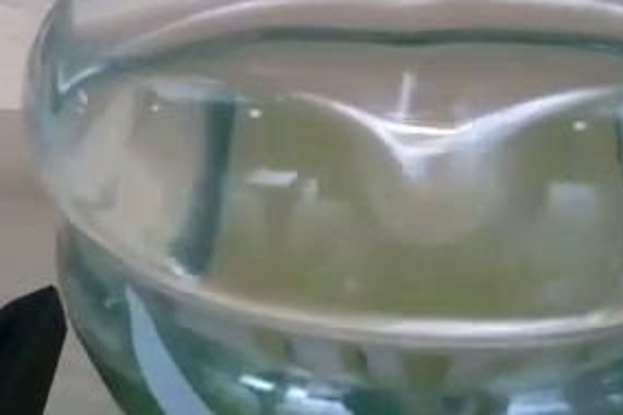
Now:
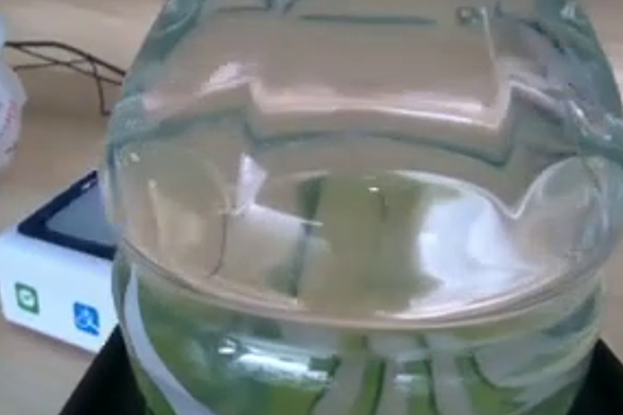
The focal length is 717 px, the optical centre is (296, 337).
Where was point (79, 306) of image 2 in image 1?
out of view
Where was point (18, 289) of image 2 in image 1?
out of view
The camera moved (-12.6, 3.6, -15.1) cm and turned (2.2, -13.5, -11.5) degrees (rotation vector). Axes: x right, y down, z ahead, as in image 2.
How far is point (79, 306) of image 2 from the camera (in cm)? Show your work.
Match in image 1: out of view, so can't triangulate
Depth by eye ≈ 37.2 cm
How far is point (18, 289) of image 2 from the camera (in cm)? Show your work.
Match in image 1: out of view, so can't triangulate
Depth by eye ≈ 39.1 cm
